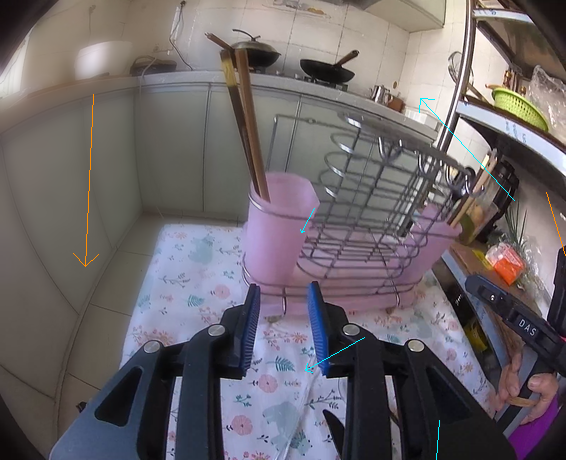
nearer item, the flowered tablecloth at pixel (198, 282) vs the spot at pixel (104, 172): flowered tablecloth at pixel (198, 282)
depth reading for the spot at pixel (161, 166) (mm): 924
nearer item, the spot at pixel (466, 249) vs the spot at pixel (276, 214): spot at pixel (276, 214)
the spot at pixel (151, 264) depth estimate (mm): 278
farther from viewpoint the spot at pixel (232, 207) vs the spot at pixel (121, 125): spot at pixel (232, 207)
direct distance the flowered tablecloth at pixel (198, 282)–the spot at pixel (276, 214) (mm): 178
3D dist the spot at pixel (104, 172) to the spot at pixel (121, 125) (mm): 223
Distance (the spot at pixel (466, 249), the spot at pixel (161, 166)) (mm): 1283
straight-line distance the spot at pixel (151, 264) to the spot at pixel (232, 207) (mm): 863
